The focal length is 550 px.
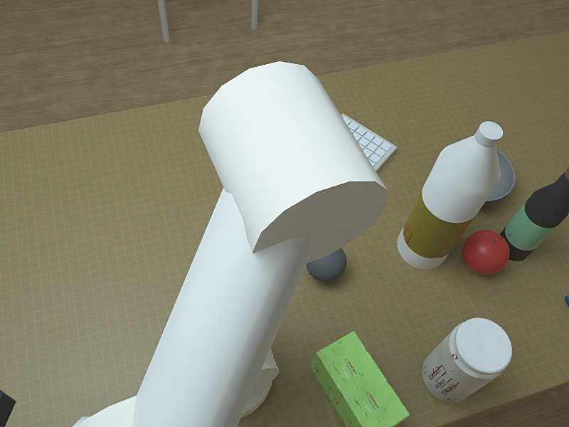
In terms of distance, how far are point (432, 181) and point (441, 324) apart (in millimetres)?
251

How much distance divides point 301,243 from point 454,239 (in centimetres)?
51.9

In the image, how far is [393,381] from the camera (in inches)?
32.70

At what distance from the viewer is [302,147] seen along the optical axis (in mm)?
370

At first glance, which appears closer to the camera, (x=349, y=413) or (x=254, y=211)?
(x=254, y=211)

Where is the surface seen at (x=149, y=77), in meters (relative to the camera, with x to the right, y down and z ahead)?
(-0.539, -0.542, 2.180)

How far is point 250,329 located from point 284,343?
47.0cm

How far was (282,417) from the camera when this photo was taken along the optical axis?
792 millimetres

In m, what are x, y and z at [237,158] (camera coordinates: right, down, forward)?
(-0.033, -0.039, 0.388)

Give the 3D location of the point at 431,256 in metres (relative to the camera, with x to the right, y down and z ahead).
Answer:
(0.240, 0.070, 0.896)

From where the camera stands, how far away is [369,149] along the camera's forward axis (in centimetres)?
104.5

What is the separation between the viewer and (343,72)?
46.10 inches

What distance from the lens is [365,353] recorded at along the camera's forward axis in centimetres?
77.6

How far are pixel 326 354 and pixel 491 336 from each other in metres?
0.222

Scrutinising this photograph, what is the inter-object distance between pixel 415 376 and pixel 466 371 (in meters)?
0.140

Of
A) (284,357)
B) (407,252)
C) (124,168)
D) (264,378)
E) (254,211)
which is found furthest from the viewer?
(124,168)

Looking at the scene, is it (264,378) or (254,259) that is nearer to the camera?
(254,259)

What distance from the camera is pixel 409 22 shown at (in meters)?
2.467

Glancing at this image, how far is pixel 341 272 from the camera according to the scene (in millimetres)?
875

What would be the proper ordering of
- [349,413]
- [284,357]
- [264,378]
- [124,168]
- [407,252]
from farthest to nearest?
1. [124,168]
2. [407,252]
3. [284,357]
4. [349,413]
5. [264,378]

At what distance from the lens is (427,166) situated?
1.053 meters

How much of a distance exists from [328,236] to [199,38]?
208.1cm
